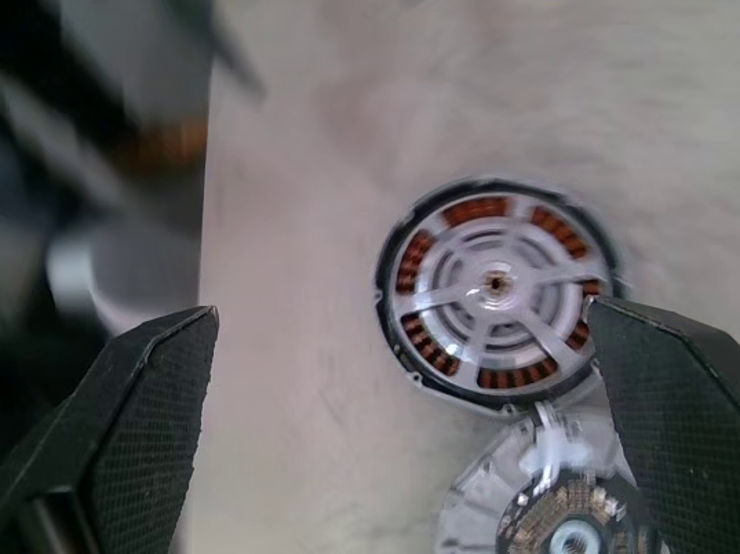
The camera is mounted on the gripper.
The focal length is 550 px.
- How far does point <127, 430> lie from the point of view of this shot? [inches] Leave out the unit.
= 2.6
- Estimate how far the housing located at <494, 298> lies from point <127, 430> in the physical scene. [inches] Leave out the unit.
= 6.5
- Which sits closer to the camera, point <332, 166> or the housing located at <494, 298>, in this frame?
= housing located at <494, 298>
